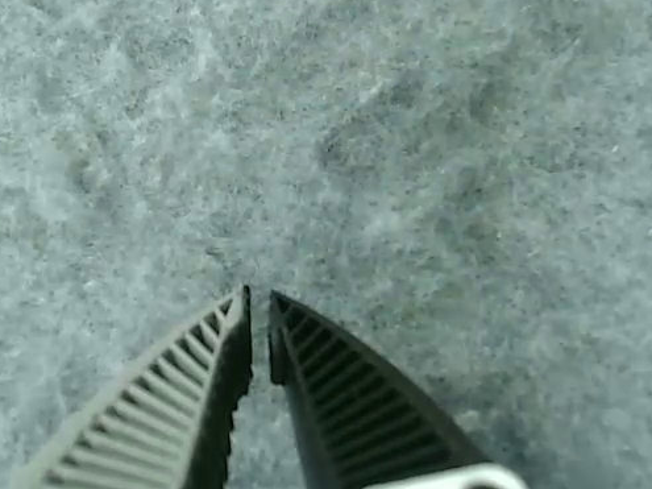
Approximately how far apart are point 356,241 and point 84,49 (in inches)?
3.45

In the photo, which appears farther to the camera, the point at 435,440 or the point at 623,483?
the point at 623,483

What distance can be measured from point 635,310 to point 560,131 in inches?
1.89

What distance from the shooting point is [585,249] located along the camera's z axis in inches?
5.80

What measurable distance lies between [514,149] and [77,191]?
0.363 ft

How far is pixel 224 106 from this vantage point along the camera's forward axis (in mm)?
153

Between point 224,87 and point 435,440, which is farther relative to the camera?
point 224,87

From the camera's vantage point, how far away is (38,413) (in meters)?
0.14

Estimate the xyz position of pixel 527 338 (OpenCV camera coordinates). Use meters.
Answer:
(0.048, 0.022, 0.142)

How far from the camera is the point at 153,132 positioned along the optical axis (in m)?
0.15

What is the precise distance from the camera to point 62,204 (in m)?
0.15

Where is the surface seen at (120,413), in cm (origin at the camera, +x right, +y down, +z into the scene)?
(-3.3, 2.7, 9.4)

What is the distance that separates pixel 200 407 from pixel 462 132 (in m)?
0.10

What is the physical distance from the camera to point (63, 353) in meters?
0.14

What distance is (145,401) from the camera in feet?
0.32

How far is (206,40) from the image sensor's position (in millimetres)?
156

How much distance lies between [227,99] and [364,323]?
67mm

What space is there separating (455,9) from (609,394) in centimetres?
10.4

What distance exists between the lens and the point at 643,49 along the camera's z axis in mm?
159

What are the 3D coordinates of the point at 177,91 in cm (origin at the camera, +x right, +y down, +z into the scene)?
(-3.9, -4.0, 15.4)
